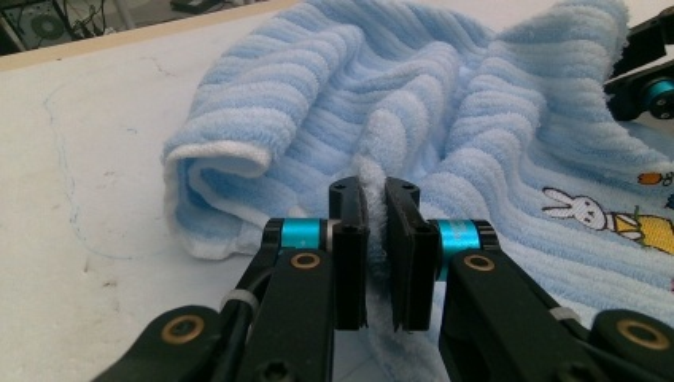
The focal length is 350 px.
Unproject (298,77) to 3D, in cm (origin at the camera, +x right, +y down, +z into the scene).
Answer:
(-1.6, -4.8, 14.5)

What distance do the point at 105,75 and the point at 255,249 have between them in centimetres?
19.1

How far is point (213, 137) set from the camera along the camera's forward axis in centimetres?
11.1

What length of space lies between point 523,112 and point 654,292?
0.299 ft

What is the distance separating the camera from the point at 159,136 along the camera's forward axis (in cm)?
19.6

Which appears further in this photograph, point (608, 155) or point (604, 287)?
point (608, 155)

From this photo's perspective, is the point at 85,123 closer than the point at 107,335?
No

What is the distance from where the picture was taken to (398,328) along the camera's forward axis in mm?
85

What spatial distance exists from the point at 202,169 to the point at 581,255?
0.499 feet

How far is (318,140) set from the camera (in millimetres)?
173

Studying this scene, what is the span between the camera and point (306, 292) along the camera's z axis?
0.204 ft

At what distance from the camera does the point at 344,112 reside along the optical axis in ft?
0.60

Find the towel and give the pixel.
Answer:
[374, 207]

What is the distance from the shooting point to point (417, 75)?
0.17m

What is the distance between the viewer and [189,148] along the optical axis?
106 mm

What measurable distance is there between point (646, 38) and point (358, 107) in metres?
0.17

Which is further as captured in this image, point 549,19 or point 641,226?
point 549,19

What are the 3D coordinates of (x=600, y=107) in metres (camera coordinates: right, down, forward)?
(0.124, -0.039, 0.161)
